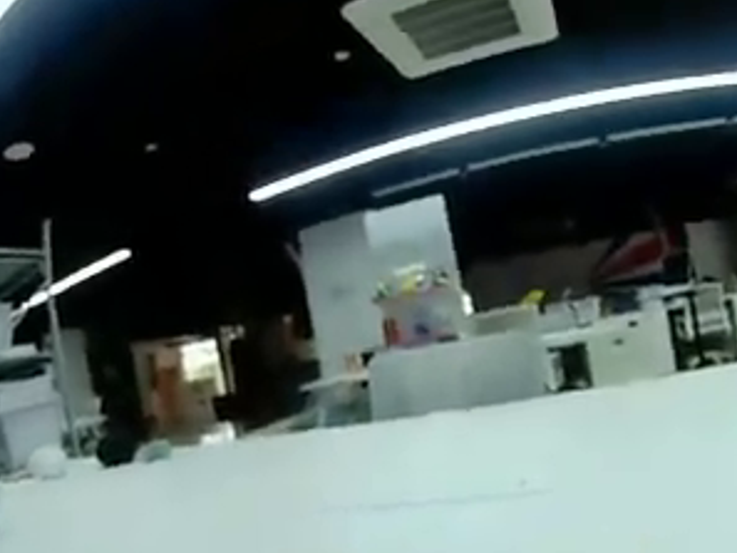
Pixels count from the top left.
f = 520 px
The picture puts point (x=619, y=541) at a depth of 1.0ft.
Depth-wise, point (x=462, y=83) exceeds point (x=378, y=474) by 8.9ft.
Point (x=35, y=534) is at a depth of 2.1ft.
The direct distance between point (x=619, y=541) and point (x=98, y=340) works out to 18.8ft.
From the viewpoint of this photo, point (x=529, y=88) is 11.7ft away.
